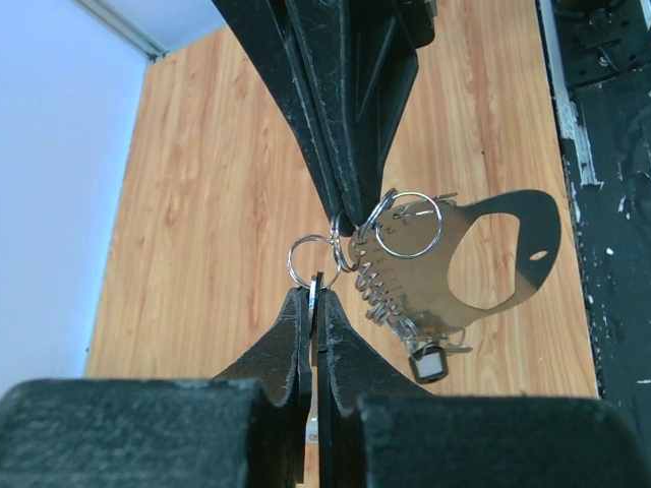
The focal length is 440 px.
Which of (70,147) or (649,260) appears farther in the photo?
(70,147)

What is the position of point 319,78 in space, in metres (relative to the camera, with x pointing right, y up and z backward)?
(-0.002, 0.054, -0.143)

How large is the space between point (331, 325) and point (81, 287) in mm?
759

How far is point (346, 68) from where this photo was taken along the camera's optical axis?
141mm

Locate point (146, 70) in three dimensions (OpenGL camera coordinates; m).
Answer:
(-0.366, 0.355, -0.891)

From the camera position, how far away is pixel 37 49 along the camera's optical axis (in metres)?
0.731

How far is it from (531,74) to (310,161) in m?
0.404

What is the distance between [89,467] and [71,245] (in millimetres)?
819

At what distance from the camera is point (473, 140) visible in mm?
472

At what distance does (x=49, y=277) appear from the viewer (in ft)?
2.284

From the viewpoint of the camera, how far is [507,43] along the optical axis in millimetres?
487

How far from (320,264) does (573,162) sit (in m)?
0.281

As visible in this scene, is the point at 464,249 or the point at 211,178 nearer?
the point at 464,249

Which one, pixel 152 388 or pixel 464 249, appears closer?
pixel 152 388

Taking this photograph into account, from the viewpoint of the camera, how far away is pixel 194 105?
2.513 ft

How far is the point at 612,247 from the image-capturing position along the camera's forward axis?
0.373m

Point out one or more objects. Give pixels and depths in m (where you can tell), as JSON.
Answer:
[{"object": "small black tag", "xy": [429, 361]}, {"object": "small ring", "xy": [303, 260]}, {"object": "brassy cut-out plate", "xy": [489, 258], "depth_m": 0.425}]

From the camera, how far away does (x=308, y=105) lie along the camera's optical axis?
0.148 metres
